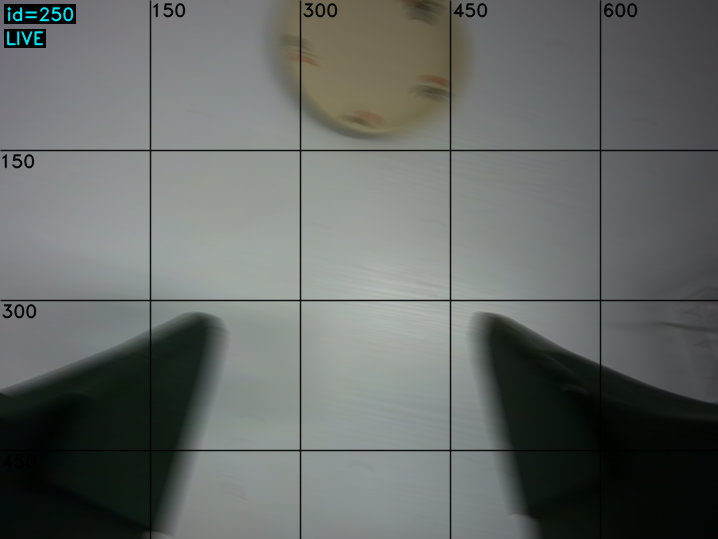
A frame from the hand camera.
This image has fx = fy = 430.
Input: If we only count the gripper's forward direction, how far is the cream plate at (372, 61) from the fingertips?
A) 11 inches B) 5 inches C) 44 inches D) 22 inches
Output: A) 11 inches
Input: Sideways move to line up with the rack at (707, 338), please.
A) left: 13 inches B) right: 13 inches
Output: B) right: 13 inches
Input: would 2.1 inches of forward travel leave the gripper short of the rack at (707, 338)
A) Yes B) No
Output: A) Yes
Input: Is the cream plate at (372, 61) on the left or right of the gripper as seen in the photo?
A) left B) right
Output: B) right
